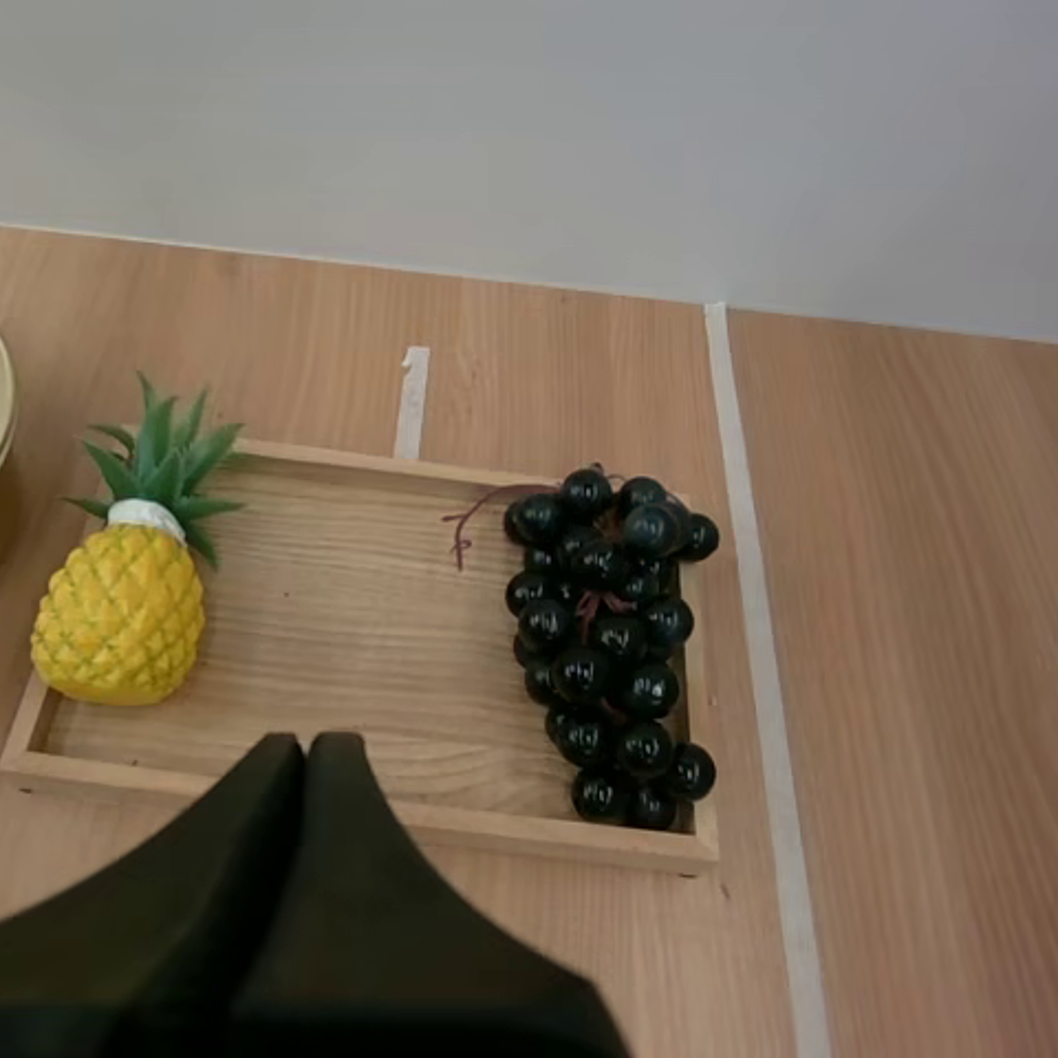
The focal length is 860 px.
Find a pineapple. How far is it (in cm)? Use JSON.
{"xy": [120, 622], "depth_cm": 29.2}
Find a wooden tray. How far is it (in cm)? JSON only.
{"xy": [344, 618], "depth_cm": 36.0}
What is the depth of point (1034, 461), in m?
0.437
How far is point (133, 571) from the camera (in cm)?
30.1
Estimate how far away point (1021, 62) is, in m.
0.355
